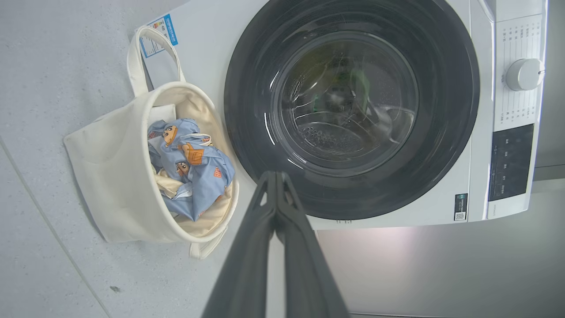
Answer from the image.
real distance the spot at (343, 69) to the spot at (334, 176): 23.5 cm
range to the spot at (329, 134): 51.4 cm
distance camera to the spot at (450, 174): 45.0 cm
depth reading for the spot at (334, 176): 50.0 cm
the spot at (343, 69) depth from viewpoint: 46.5 cm
